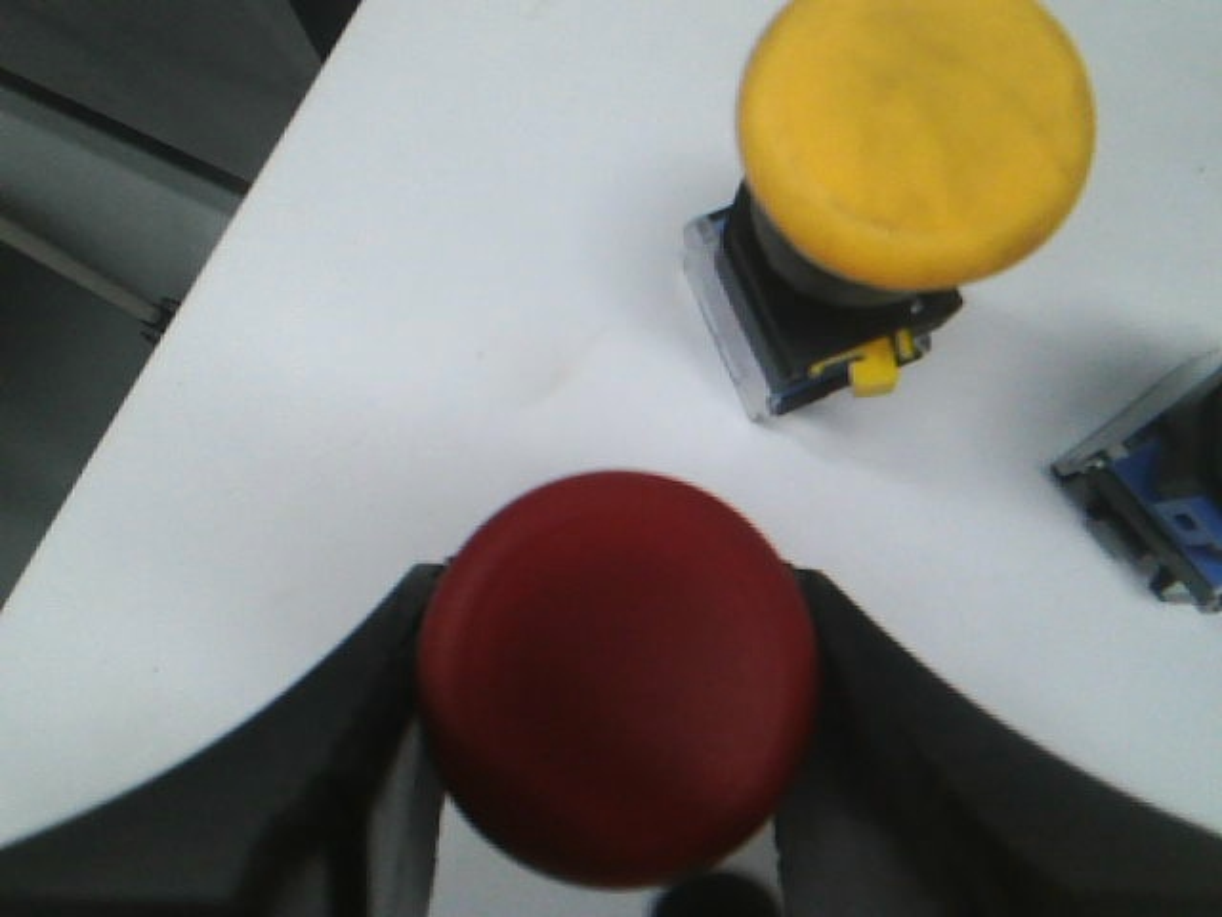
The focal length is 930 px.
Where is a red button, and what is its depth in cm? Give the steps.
Location: (619, 673)
Endpoints: (419, 680), (814, 680)
Apparent size = 814 − 419 = 395 px
Physical size ≈ 3.9 cm
Distance from the camera = focal length × physical size ÷ apparent size = 930 × 3.9 ÷ 395 = 9.2 cm
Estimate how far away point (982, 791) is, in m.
0.070
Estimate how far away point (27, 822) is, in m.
0.156
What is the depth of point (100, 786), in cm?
15.7
